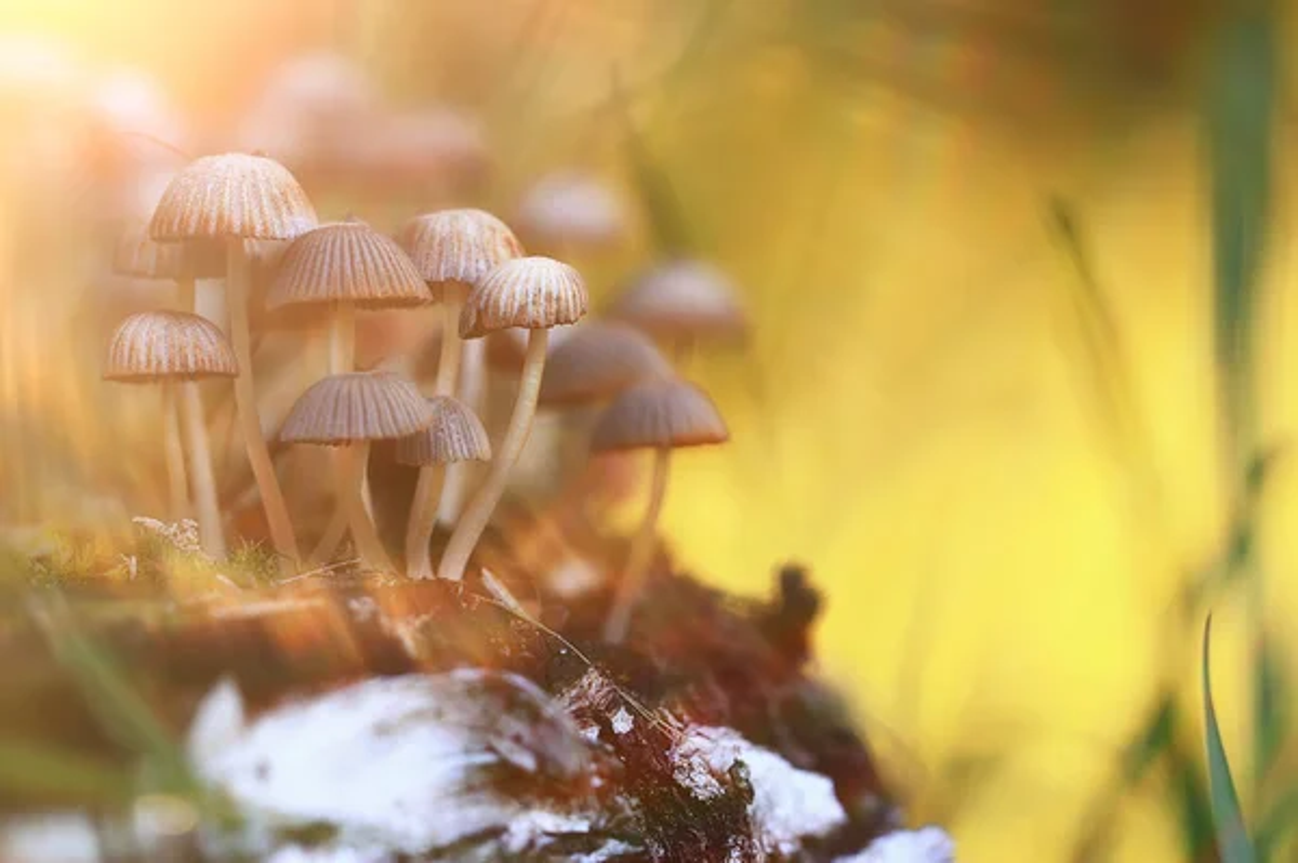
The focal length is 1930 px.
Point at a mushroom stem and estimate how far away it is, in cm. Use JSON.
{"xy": [252, 403], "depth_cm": 15.5}
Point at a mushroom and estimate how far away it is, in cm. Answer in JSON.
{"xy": [232, 223], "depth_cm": 14.3}
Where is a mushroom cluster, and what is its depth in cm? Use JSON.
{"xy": [394, 405], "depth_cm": 14.4}
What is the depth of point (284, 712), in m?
0.12
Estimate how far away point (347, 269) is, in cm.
14.6
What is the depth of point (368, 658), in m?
0.13
